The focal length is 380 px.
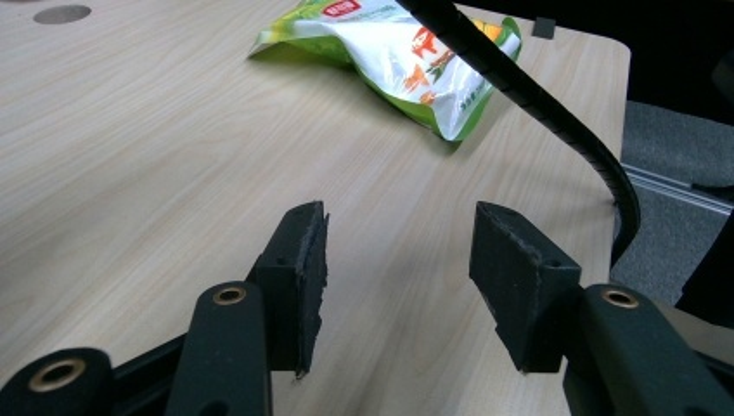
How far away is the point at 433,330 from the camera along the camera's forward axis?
6.64 inches

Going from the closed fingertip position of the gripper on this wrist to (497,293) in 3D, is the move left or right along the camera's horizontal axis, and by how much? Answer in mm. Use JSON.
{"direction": "right", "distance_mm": 21}

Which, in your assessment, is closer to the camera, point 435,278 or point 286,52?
point 435,278

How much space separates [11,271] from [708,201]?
149.3cm

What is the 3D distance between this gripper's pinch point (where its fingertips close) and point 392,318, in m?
0.072

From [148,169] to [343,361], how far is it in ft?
0.559

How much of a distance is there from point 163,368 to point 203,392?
0.066 feet

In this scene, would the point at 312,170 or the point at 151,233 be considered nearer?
the point at 151,233

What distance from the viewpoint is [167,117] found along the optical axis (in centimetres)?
26.6

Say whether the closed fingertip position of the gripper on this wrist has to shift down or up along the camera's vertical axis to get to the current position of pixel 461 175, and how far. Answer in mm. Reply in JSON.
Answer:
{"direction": "up", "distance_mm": 28}

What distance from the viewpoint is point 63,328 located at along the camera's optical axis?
164 mm

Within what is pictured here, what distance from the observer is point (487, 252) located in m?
0.095

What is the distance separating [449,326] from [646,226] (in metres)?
1.138

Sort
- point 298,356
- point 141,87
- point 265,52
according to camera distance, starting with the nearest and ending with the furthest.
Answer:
point 298,356 → point 141,87 → point 265,52

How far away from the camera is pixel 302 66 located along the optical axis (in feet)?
1.043

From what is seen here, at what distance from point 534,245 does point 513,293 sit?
0.038ft

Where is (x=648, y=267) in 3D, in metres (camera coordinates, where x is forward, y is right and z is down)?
(0.947, 0.714, 0.151)

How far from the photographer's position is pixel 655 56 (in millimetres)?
1062

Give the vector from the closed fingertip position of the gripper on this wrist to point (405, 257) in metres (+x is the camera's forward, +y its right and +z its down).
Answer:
(0.080, 0.010, 0.018)

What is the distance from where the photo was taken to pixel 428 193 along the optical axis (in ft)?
0.737

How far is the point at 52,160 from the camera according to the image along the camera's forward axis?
0.233 metres

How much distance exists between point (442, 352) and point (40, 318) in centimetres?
17.9

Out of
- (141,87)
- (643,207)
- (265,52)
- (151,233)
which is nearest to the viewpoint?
(151,233)

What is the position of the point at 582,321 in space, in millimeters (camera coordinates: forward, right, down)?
(68, 39, 21)

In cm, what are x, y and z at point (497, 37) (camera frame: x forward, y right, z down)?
(27.4, 9.6, -12.5)

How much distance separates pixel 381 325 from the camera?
0.170 metres

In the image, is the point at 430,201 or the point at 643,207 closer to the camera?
the point at 430,201
